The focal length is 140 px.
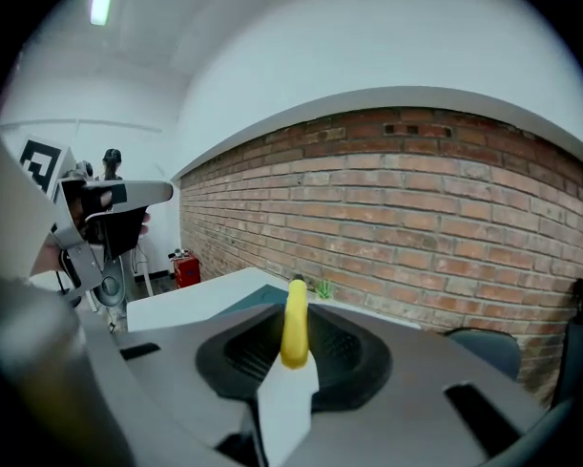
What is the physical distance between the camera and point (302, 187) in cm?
55.1

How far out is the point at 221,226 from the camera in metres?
0.950

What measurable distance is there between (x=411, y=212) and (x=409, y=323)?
1.179ft

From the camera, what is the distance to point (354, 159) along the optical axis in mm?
424

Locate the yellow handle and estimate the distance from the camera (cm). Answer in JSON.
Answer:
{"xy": [294, 320], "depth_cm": 10.4}

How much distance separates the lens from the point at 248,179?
742 mm

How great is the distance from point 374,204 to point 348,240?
0.143 metres

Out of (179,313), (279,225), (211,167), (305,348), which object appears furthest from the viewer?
(211,167)

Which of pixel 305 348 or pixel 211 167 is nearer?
pixel 305 348

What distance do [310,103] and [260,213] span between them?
20.19 inches

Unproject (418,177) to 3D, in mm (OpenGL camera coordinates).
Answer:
(368, 164, -318)

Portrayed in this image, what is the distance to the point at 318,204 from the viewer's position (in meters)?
0.520

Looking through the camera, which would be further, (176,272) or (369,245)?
(176,272)

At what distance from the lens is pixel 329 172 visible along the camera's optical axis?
1.583 feet

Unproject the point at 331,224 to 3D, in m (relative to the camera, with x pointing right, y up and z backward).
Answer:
(0.142, 0.030, -0.495)

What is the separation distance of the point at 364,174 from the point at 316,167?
18.3 centimetres

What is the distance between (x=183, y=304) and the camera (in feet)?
1.270

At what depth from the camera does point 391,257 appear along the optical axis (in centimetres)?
38.5
